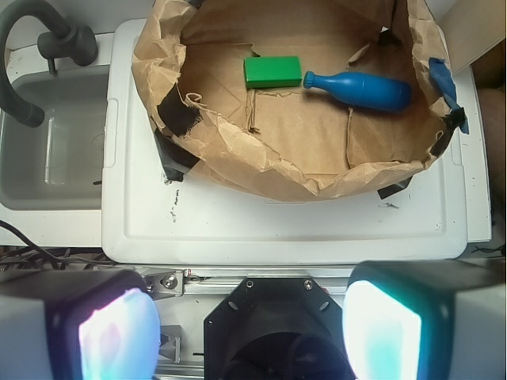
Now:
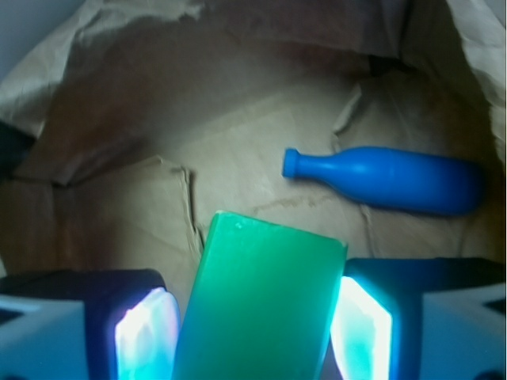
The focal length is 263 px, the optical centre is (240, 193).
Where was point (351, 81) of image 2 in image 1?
[366, 42]
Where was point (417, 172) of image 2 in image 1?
[382, 91]
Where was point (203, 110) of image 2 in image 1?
[278, 29]
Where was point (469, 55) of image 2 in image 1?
[409, 21]
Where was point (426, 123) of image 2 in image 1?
[398, 78]
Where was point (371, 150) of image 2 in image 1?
[363, 74]
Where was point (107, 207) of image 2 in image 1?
[201, 64]
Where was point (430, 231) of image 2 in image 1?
[381, 135]
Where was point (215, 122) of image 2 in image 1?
[282, 38]
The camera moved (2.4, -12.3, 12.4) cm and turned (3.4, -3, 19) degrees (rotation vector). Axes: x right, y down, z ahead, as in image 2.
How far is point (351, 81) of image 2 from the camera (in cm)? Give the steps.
Same point in image 1: (366, 42)
Lens distortion: too large to triangulate
Depth ≈ 17.6 cm
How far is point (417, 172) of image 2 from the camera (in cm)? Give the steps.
Same point in image 1: (382, 91)
Lens distortion: too large to triangulate
Depth ≈ 13.7 cm
